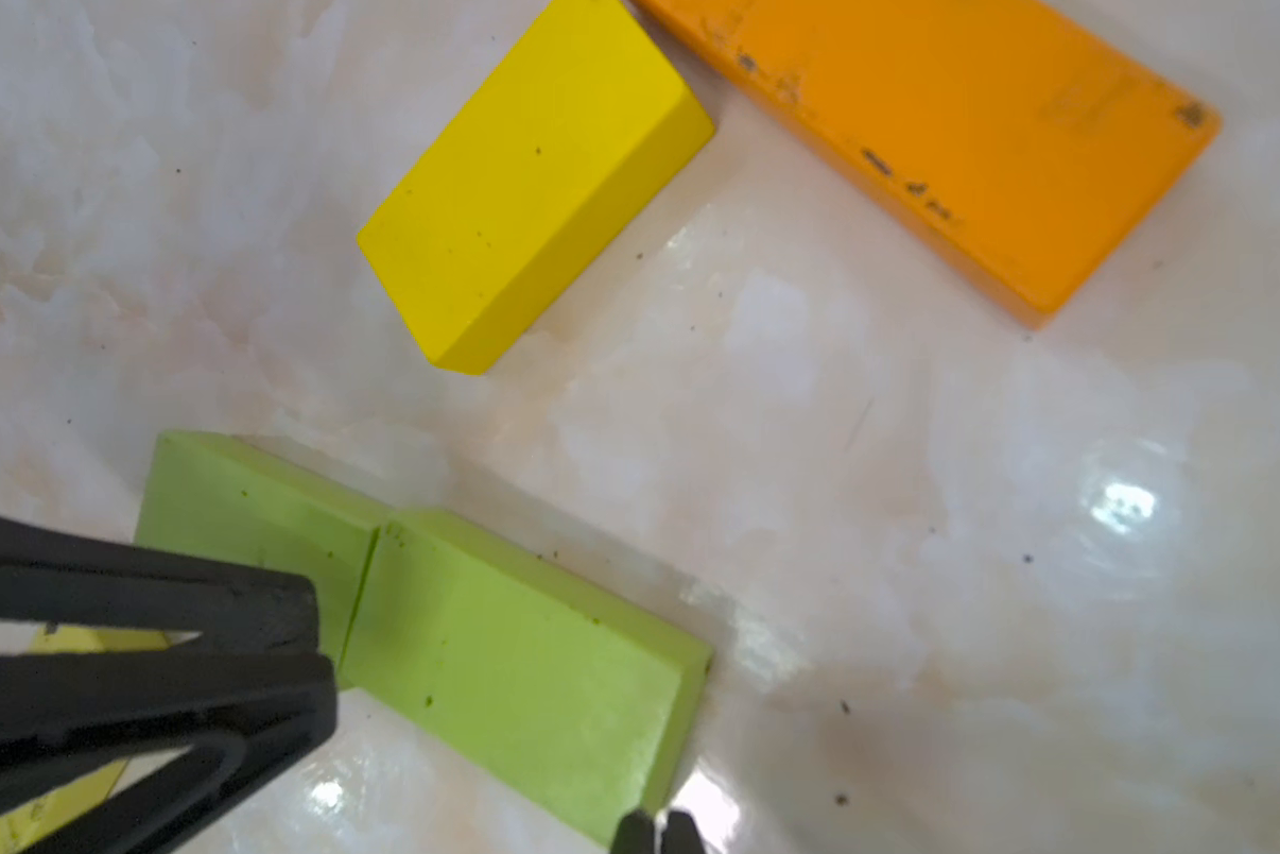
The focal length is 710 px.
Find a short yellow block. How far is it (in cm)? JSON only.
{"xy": [559, 149], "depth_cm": 11.6}
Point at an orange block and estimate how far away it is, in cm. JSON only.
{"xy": [970, 104], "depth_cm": 9.5}
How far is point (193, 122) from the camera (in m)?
0.170
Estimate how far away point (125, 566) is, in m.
0.090
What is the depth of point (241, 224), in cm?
16.3
